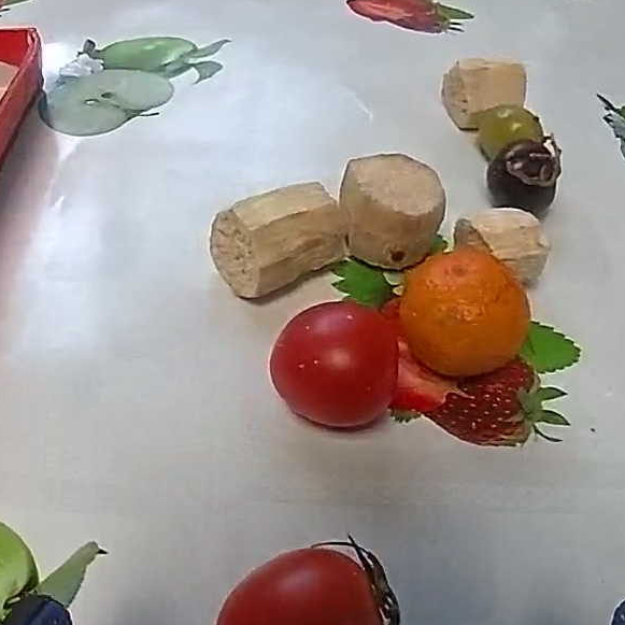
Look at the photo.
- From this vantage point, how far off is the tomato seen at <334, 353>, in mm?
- About 159 millimeters.
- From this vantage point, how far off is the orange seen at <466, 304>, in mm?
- About 170 millimeters.
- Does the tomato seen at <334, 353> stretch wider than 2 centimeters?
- Yes.
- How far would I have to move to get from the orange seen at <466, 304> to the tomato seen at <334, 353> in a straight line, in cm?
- About 3.9 centimeters.
